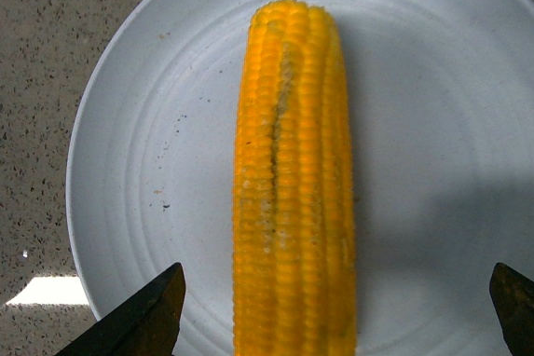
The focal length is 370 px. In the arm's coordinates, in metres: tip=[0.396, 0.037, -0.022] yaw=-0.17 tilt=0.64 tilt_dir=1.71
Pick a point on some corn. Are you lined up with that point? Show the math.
Corn: pixel (293, 219)
Going straight down, the gripper lands at: (340, 260)
Gap right in the picture ≈ -0.015 m
Gap up in the picture ≈ 0.015 m
Picture right, in the arm's axes = (cos(yaw), sin(yaw)) = (cos(-0.17), sin(-0.17)) = (0.986, -0.169)
Picture up, in the arm's axes = (-sin(yaw), cos(yaw)) = (0.169, 0.986)
Move = gap right * picture right + gap up * picture up = -0.015 * (0.986, -0.169) + 0.015 * (0.169, 0.986) = (-0.012, 0.017) m
Goal = tip + move = (0.396, 0.037) + (-0.012, 0.017) = (0.384, 0.054) m
Distance to move = sqrt((-0.012)^2 + 0.017^2) = 0.021 m
Lined up (within 0.02 m)? 0.021 >= 0.02, so no
